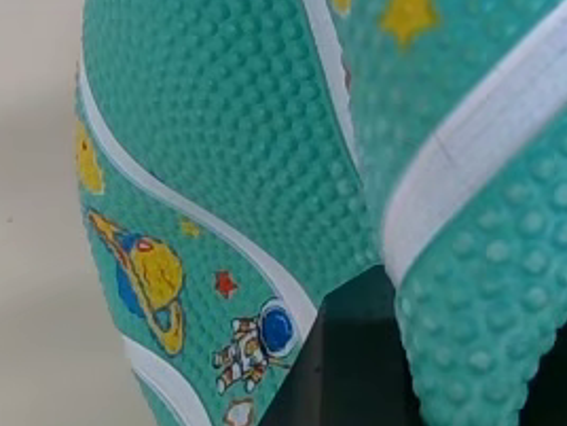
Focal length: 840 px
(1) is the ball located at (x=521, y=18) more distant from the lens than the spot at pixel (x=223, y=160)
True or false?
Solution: False
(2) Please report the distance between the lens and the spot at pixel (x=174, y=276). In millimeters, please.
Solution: About 130 mm
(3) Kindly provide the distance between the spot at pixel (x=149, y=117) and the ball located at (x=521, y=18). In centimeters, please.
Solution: About 6.6 cm
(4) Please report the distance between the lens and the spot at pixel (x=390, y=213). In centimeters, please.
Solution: About 6.3 cm
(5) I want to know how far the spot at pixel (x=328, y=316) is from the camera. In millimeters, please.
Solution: About 72 mm
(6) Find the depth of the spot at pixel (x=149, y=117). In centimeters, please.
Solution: About 11.4 cm
